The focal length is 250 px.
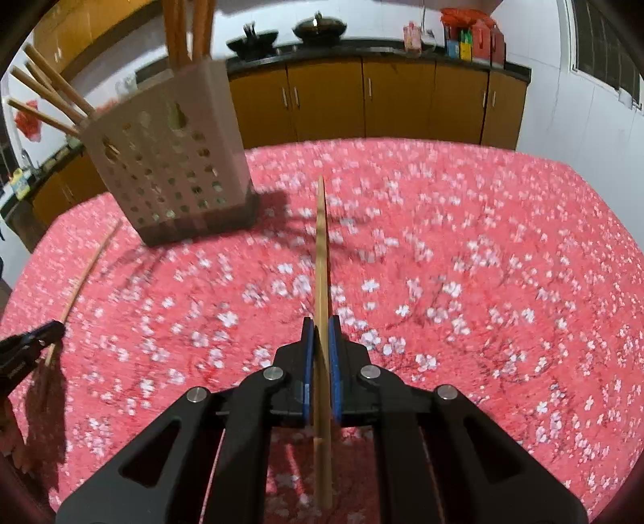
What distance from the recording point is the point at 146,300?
16.1 cm

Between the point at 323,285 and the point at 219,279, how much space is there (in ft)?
0.26

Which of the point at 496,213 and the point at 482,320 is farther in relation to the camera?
the point at 496,213

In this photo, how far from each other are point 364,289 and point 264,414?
10.6cm

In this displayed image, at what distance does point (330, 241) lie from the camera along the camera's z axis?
18.5cm

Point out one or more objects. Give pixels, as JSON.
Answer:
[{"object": "window", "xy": [604, 53]}]

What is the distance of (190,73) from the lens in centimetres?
10.5

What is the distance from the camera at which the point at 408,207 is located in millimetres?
206

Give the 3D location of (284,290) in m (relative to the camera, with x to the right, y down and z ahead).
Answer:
(-0.024, 0.018, 0.159)

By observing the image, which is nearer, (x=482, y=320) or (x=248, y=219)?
(x=482, y=320)

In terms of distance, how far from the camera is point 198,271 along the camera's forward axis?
0.580 ft

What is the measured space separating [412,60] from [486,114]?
0.60 metres

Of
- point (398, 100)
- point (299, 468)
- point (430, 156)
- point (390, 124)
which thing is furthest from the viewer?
point (390, 124)

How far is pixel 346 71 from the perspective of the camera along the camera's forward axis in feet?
3.17

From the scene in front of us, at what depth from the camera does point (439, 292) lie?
0.475 feet

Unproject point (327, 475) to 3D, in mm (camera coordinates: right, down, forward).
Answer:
(2, 92, 78)

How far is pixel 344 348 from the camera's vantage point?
0.09m

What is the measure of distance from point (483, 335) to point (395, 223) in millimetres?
110
